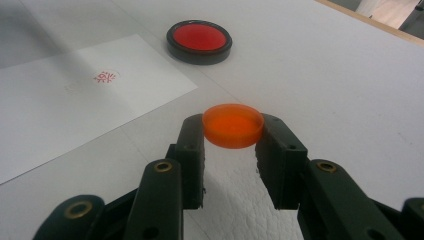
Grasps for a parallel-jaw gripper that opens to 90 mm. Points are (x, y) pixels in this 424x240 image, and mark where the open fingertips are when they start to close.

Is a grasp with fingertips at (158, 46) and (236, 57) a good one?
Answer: Yes

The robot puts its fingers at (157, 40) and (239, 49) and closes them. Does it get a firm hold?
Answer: Yes

